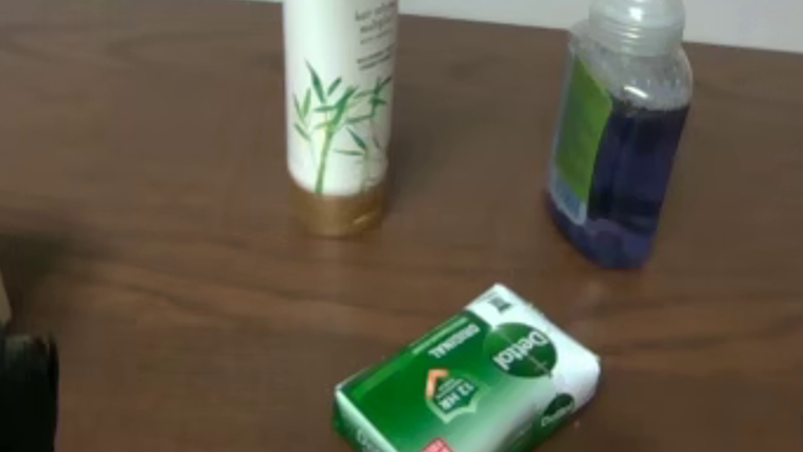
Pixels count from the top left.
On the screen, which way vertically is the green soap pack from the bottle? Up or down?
down
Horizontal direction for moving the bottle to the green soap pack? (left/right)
left
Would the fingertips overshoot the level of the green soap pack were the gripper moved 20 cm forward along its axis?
yes
